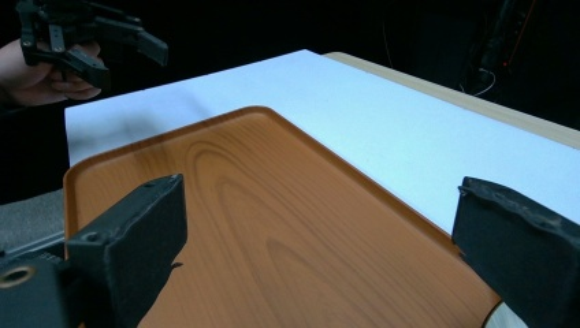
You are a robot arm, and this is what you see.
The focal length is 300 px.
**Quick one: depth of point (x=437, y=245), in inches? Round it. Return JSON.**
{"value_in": 10}

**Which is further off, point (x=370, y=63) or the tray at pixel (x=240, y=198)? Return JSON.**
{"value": "point (x=370, y=63)"}

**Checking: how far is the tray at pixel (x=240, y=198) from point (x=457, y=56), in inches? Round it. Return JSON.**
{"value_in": 58}

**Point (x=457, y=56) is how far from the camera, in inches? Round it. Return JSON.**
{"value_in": 54}

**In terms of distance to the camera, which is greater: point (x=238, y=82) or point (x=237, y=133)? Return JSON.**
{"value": "point (x=238, y=82)"}

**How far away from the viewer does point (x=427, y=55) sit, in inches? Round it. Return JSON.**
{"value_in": 57}

